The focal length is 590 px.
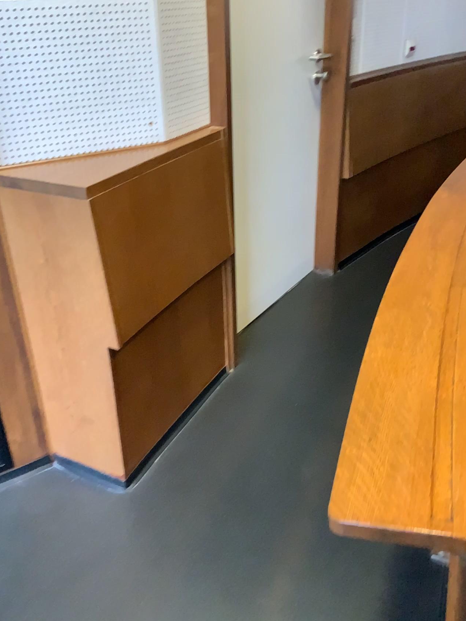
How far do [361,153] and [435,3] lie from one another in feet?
3.36

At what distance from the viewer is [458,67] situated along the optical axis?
10.7 ft

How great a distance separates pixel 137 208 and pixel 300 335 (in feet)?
3.69

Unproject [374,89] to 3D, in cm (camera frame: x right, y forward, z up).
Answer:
(66, 271, 103)

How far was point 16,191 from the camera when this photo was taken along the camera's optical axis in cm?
137

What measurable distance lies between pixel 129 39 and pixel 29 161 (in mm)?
391

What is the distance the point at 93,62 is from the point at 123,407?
2.97 ft

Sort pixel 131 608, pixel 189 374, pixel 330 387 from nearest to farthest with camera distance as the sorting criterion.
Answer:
pixel 131 608 → pixel 189 374 → pixel 330 387

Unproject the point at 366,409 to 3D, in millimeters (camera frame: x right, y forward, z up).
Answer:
(175, 782, -130)

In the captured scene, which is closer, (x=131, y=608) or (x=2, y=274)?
(x=131, y=608)

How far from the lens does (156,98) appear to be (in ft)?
5.06

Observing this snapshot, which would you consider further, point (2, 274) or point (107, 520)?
point (107, 520)

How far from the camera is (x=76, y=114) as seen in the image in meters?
1.44

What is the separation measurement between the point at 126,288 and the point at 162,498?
0.61m

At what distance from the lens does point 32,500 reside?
165 centimetres

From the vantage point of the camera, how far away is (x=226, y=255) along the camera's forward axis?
196 centimetres

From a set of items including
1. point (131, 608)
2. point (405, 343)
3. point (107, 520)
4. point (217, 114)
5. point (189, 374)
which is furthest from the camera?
point (189, 374)

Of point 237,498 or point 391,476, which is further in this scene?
point 237,498

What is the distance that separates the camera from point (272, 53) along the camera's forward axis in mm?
2114

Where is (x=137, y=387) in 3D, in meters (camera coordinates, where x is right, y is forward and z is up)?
(-0.27, 1.66, -0.22)

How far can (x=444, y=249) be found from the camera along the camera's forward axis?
3.89 feet

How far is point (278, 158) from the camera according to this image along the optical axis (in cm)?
235

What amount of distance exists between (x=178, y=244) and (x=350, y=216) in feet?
4.80
